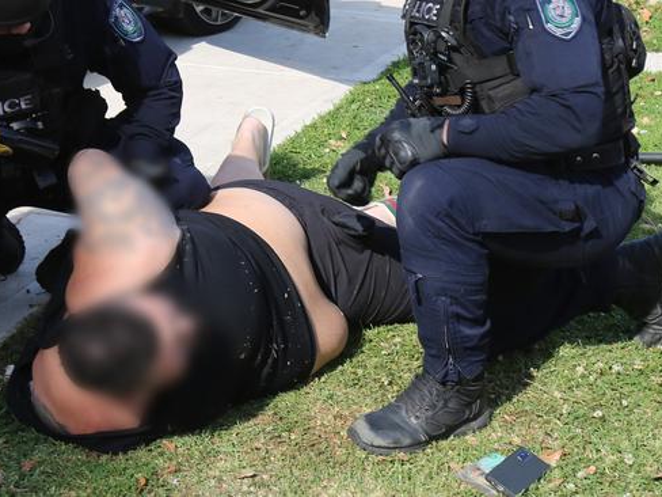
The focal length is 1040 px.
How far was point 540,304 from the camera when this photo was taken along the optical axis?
3.01 m

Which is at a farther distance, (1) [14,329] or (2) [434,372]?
(1) [14,329]

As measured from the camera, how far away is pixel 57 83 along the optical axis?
2962 mm

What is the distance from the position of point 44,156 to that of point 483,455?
1.50 m

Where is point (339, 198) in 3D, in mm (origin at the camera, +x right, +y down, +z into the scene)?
(31, -176, 3678)

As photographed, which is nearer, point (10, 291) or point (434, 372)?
point (434, 372)

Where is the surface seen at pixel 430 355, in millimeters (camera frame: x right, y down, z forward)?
(257, 275, 2679)

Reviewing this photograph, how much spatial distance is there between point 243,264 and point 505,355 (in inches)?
35.3

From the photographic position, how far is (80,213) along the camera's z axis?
2.59 meters

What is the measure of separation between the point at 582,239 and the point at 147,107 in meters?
1.42

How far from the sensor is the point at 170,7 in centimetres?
595

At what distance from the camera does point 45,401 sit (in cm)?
263

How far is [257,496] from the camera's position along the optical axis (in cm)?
254

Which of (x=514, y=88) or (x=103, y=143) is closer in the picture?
(x=514, y=88)

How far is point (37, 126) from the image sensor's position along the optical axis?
2974mm

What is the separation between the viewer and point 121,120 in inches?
128

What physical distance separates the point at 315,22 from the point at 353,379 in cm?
285

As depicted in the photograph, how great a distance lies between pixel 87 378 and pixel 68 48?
102cm

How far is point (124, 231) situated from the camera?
2484 millimetres

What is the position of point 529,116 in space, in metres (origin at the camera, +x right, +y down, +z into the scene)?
(0.47, -0.32, 2.49)

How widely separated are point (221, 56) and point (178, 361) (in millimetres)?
3814
